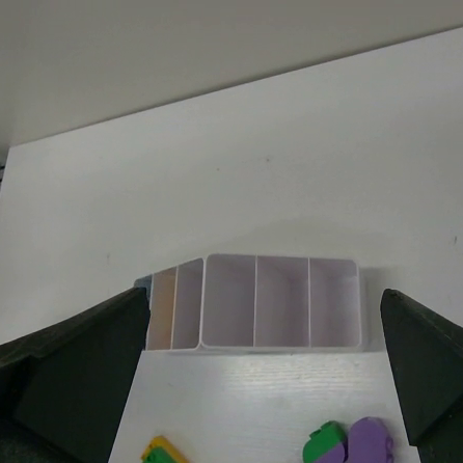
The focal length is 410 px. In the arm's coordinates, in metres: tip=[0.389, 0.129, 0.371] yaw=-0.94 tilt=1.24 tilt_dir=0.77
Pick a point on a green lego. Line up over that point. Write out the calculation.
Green lego: pixel (330, 435)
Spot straight below the gripper: (392, 362)
Offset right in the image ≈ -0.066 m
Offset up in the image ≈ -0.075 m
Image right, in the arm's axes = (cos(yaw), sin(yaw)) = (cos(-0.94), sin(-0.94)) = (0.590, -0.808)
Image up, in the arm's axes = (-sin(yaw), cos(yaw)) = (0.808, 0.590)
Move = offset right · image right + offset up · image up = -0.066 · (0.590, -0.808) + (-0.075) · (0.808, 0.590) = (-0.100, 0.009) m
New position = tip + move = (0.389, 0.129) + (-0.100, 0.009) = (0.289, 0.138) m
Length of the move = √((-0.100)² + 0.009²) = 0.100 m
Already lined up (within 0.02 m)? 0.100 ≥ 0.02, so no
